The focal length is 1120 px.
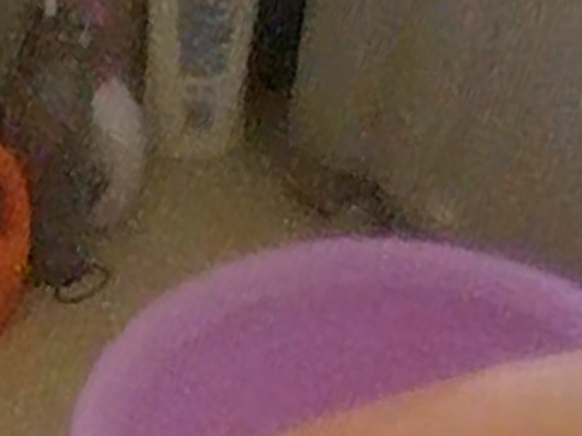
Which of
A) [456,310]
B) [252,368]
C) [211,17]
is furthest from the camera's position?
[211,17]

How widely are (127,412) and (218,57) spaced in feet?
1.555

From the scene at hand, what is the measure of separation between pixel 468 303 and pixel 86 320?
1.003ft

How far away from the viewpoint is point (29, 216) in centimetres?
83.4

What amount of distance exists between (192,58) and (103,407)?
0.487m

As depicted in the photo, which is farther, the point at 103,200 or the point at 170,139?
the point at 170,139

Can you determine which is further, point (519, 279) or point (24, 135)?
point (24, 135)

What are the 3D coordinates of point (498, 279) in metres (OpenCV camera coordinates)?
(0.136, 0.040, 0.744)

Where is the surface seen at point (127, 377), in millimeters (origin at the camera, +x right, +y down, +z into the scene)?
(-93, 90, 631)

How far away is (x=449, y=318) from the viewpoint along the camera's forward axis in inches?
29.62

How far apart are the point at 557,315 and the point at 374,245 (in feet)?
0.412

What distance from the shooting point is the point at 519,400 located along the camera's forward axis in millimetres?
291

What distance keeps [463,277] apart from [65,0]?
1.122 feet

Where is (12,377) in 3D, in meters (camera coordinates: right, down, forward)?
(-0.205, 0.117, 0.816)

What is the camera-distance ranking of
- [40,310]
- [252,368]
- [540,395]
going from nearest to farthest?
[540,395]
[252,368]
[40,310]

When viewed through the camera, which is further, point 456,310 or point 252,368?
point 456,310

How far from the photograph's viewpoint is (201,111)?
41.92 inches

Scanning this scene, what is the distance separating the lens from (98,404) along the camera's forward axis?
0.617 m

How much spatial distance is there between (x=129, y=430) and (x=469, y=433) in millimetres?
363

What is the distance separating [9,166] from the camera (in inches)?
31.69

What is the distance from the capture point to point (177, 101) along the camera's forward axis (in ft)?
3.494

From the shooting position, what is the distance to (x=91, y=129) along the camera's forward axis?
87.8 centimetres

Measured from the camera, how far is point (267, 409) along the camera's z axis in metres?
0.680
